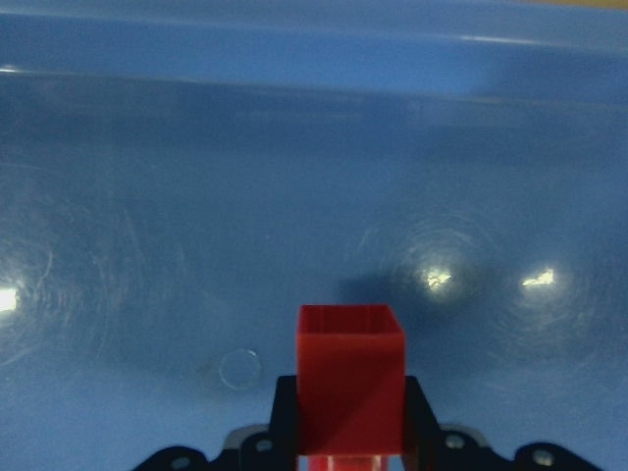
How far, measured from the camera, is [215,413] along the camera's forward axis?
0.178m

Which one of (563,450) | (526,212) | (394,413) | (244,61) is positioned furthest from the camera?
(526,212)

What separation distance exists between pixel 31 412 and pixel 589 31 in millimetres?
238

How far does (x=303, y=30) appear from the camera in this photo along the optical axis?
140 millimetres

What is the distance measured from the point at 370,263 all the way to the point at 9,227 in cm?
13.4

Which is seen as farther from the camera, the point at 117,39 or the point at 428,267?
the point at 428,267

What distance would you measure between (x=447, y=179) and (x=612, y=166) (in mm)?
67

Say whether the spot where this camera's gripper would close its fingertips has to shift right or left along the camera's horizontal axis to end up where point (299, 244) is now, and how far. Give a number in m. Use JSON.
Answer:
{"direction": "left", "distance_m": 0.019}

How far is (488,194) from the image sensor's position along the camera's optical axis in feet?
0.581

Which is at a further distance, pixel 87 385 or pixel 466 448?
pixel 87 385

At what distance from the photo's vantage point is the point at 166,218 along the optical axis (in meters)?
0.169

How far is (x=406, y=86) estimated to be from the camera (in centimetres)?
16.8

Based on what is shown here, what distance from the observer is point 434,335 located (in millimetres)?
181

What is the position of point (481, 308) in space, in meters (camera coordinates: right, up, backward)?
(0.065, -0.029, -0.181)

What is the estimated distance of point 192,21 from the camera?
0.451 feet

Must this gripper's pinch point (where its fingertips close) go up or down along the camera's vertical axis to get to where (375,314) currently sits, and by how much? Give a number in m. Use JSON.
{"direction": "up", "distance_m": 0.032}

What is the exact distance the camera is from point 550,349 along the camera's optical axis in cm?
18.5

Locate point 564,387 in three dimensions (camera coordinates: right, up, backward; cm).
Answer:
(10.2, -6.3, -18.7)

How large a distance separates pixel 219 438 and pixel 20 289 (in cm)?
9.4

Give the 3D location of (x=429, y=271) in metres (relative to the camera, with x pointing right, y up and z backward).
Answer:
(0.044, -0.014, -0.178)

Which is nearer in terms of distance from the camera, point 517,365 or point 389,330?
point 389,330

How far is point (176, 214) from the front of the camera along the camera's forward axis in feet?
0.556

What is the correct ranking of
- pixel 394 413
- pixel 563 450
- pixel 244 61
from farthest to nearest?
1. pixel 244 61
2. pixel 394 413
3. pixel 563 450

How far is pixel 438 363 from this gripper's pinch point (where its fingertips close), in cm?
4.3

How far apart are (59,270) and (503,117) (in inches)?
6.99

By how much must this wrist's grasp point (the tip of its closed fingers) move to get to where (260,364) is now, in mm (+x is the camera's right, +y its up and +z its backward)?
(-34, 8, -17)

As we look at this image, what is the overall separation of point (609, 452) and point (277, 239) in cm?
16.7
